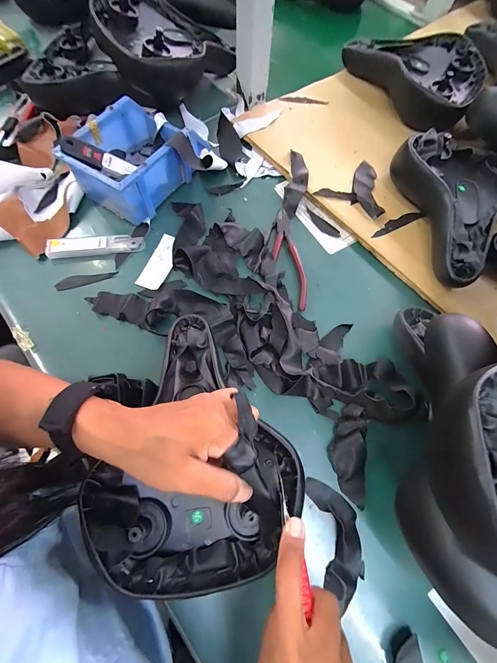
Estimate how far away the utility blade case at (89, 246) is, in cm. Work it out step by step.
Edges: (45, 250), (145, 242)
True size ≈ 13.7 cm
Size in the image = √((145 - 45)² + (250 - 242)²) = 100 px
Focal length ≈ 300 px
Distance = focal length · true size / size in the image = 300 · 13.7 / 100 = 41.1 cm
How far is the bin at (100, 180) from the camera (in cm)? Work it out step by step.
Edges: (82, 127), (153, 217)
True size ≈ 16.4 cm
Size in the image = √((153 - 82)² + (217 - 127)²) = 115 px
Distance = focal length · true size / size in the image = 300 · 16.4 / 115 = 42.8 cm
